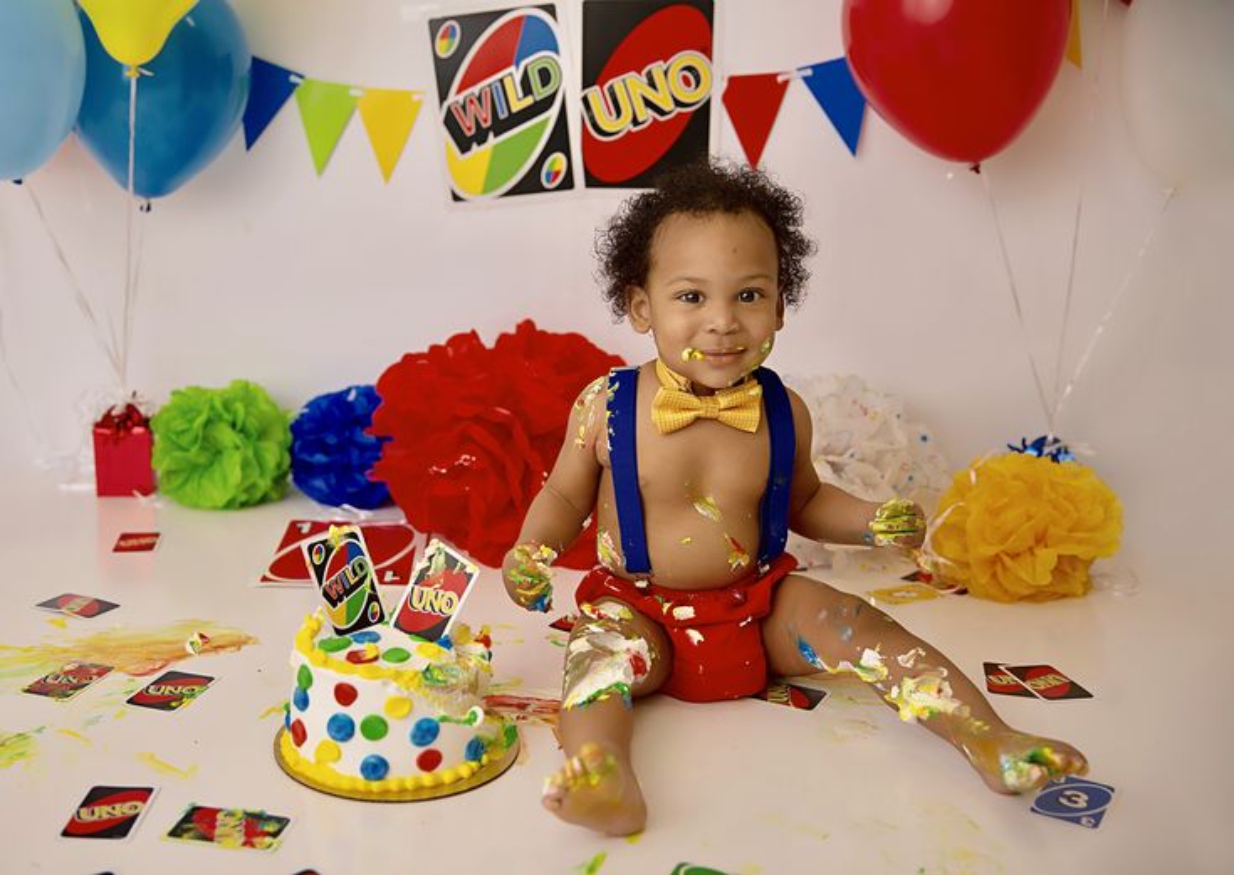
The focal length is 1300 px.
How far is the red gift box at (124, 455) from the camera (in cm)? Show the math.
Edge pixels: (120, 404), (126, 497)
Actual span: about 16.6 cm
Apparent span = sqrt((126 - 120)^2 + (497 - 404)^2) = 93 px
Distance from the camera = focal length * actual span / apparent span = 1300 * 16.6 / 93 = 232.0 cm
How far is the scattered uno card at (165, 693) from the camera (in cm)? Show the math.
Edge pixels: (126, 702), (214, 678)
Actual span: about 10.6 cm
Apparent span = sqrt((214 - 126)^2 + (702 - 678)^2) = 91 px
Distance from the camera = focal length * actual span / apparent span = 1300 * 10.6 / 91 = 151.4 cm
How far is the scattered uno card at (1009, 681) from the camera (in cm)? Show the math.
Edge pixels: (985, 688), (1034, 694)
Actual span: about 6.1 cm
Apparent span = sqrt((1034 - 985)^2 + (694 - 688)^2) = 49 px
Distance from the camera = focal length * actual span / apparent span = 1300 * 6.1 / 49 = 161.8 cm
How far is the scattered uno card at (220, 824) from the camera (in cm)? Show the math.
Edge pixels: (174, 823), (283, 833)
Actual span: about 10.3 cm
Apparent span = sqrt((283 - 174)^2 + (833 - 823)^2) = 109 px
Distance from the camera = focal length * actual span / apparent span = 1300 * 10.3 / 109 = 122.8 cm
